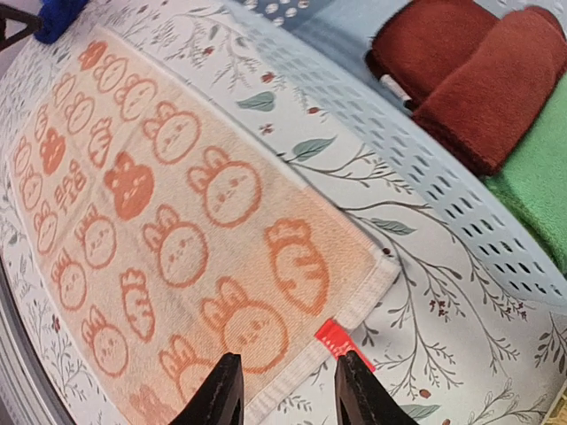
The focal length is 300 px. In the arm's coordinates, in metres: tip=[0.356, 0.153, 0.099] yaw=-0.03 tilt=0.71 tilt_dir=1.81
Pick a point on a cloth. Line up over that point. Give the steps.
Cloth: pixel (528, 185)
Where the gripper would land: (321, 326)
Gap right in the image: about 0.115 m
Gap up in the image: about 0.065 m
Image right, in the arm's axes = (cos(yaw), sin(yaw)) = (cos(-0.03), sin(-0.03)) = (1.000, -0.030)
Image up, in the arm's axes = (-sin(yaw), cos(yaw)) = (0.030, 1.000)
Move = gap right * image right + gap up * image up = 0.115 * (1.000, -0.030) + 0.065 * (0.030, 1.000) = (0.117, 0.062) m
New position = tip + move = (0.356, 0.153) + (0.117, 0.062) = (0.473, 0.215) m
Length of the move = sqrt(0.117^2 + 0.062^2) = 0.132 m
Lined up already (within 0.02 m)? 0.132 >= 0.02, so no
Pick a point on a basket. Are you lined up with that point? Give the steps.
Basket: pixel (512, 257)
Where the gripper would land: (321, 326)
Gap right in the image: about 0.102 m
Gap up in the image: about 0.032 m
Image right, in the arm's axes = (cos(yaw), sin(yaw)) = (cos(-0.03), sin(-0.03)) = (1.000, -0.030)
Image up, in the arm's axes = (-sin(yaw), cos(yaw)) = (0.030, 1.000)
Move = gap right * image right + gap up * image up = 0.102 * (1.000, -0.030) + 0.032 * (0.030, 1.000) = (0.103, 0.029) m
New position = tip + move = (0.356, 0.153) + (0.103, 0.029) = (0.459, 0.182) m
Length of the move = sqrt(0.103^2 + 0.029^2) = 0.107 m
Lined up (within 0.02 m)? 0.107 >= 0.02, so no
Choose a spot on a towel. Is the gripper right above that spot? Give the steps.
Towel: pixel (481, 111)
Where the gripper would land: (321, 326)
Gap right in the image: about 0.098 m
Gap up in the image: about 0.107 m
Image right, in the arm's axes = (cos(yaw), sin(yaw)) = (cos(-0.03), sin(-0.03)) = (1.000, -0.030)
Image up, in the arm's axes = (-sin(yaw), cos(yaw)) = (0.030, 1.000)
Move = gap right * image right + gap up * image up = 0.098 * (1.000, -0.030) + 0.107 * (0.030, 1.000) = (0.101, 0.104) m
New position = tip + move = (0.356, 0.153) + (0.101, 0.104) = (0.457, 0.257) m
Length of the move = sqrt(0.101^2 + 0.104^2) = 0.145 m
Lined up (within 0.02 m)? 0.145 >= 0.02, so no
